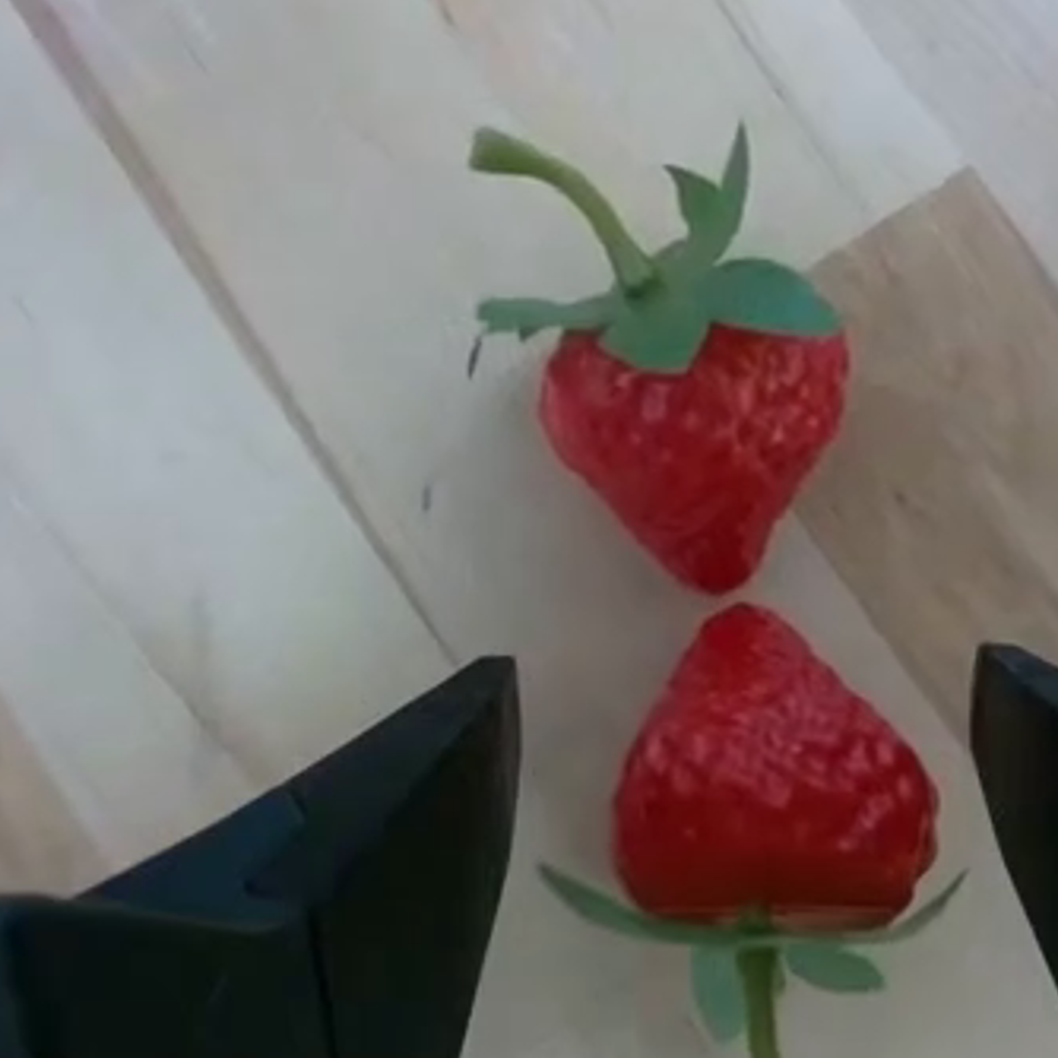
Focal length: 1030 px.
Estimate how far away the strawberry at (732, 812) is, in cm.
9.4
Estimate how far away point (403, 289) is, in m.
0.126
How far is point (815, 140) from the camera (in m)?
0.132
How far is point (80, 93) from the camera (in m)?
0.127
